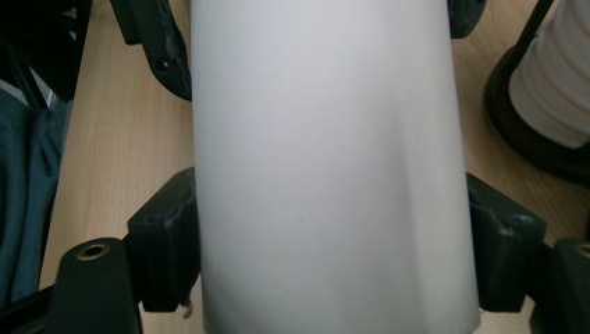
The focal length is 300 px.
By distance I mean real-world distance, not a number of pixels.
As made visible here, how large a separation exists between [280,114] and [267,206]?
0.02 metres

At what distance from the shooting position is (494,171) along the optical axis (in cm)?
17.6

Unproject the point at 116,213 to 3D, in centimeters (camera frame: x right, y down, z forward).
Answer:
(-12.0, 3.2, 20.2)

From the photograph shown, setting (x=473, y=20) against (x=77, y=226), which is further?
(x=77, y=226)

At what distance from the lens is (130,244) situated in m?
0.07

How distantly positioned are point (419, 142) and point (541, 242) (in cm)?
3.4

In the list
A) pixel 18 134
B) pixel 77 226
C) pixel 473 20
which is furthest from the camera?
pixel 18 134

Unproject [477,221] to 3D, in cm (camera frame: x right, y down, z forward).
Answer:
(4.3, 1.3, 7.1)

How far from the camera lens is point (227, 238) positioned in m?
0.07

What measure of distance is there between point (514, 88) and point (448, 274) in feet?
0.54

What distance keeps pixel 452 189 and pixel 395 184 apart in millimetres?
15

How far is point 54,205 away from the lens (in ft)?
0.70

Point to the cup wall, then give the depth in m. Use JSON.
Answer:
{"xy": [327, 167], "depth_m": 0.059}

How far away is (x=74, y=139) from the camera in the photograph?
0.774 feet

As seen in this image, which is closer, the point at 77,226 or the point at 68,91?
the point at 77,226

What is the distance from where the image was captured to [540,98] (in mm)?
158

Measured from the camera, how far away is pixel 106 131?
23.4 centimetres

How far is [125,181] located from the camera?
0.21 m
